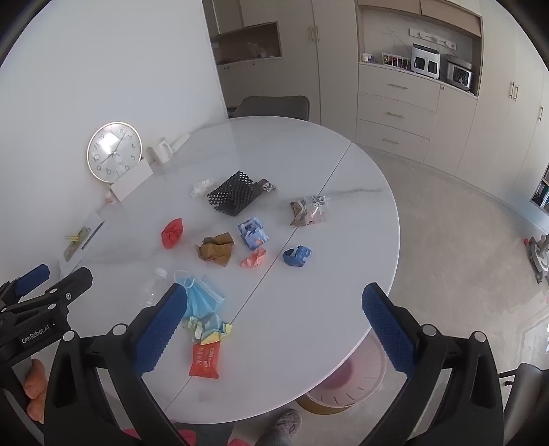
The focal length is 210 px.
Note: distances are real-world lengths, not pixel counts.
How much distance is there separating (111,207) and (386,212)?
3.220 feet

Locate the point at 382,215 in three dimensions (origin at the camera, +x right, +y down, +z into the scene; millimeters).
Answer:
(277, -26, 488)

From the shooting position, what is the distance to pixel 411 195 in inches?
60.93

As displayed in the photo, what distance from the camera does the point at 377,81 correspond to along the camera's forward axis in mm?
1453

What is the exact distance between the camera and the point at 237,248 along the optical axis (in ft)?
1.582

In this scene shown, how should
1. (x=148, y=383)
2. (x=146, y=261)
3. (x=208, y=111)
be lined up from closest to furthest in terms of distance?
(x=148, y=383), (x=146, y=261), (x=208, y=111)

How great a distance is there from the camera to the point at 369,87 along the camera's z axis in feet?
5.036

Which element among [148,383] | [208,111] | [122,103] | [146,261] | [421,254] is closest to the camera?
[148,383]

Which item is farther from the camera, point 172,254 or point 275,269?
point 172,254

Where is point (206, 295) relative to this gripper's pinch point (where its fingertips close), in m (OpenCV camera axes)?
(-0.126, 0.092, 0.238)

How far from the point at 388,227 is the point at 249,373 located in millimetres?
439

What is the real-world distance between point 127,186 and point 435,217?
2.034 meters

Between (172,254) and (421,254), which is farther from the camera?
(421,254)

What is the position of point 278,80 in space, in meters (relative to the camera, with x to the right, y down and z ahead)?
(0.054, -1.618, 1.942)

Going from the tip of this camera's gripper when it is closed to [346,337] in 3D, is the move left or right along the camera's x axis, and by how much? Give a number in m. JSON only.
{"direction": "right", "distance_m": 0.127}

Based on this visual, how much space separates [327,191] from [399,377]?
103.5 cm

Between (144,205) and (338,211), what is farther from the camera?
(144,205)

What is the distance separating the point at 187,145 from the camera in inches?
35.88

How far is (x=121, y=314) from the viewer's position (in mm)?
388

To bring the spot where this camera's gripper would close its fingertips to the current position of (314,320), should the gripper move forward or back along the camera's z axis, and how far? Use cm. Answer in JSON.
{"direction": "forward", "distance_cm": 22.5}

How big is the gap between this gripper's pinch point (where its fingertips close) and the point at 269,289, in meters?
0.292

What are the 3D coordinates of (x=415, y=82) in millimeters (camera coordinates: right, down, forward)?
(1269, -1282, 1238)

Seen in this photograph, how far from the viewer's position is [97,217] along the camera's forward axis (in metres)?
0.651

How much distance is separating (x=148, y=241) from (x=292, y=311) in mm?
444

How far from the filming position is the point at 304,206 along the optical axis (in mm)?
495

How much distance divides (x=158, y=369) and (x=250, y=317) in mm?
230

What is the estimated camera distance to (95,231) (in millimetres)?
602
